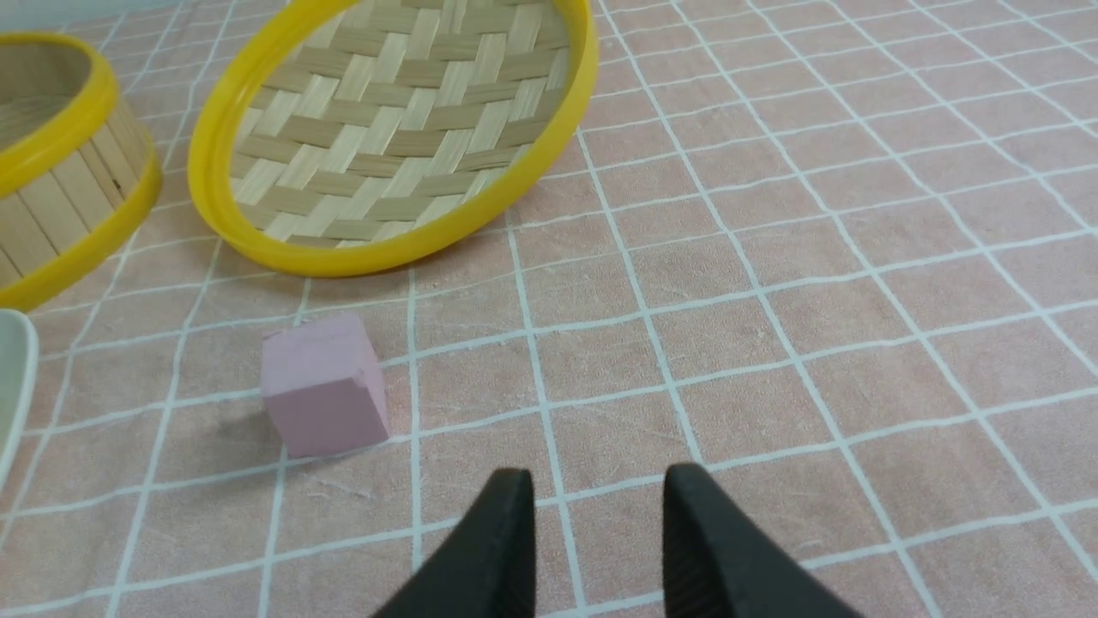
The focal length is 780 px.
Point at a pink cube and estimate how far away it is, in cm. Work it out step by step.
Pixel: (322, 384)
Edges: (304, 324), (342, 452)
Apparent size = sqrt((342 - 304)**2 + (452 - 324)**2) = 134 px
Actual size ~ 4.8 cm
Distance from the camera = focal length * actual size / apparent size = 780 * 4.8 / 134 = 27.9 cm
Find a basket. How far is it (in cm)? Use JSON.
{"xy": [78, 155], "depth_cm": 37.6}
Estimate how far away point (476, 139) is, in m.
0.392
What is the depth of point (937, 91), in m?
0.426
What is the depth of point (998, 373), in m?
0.278
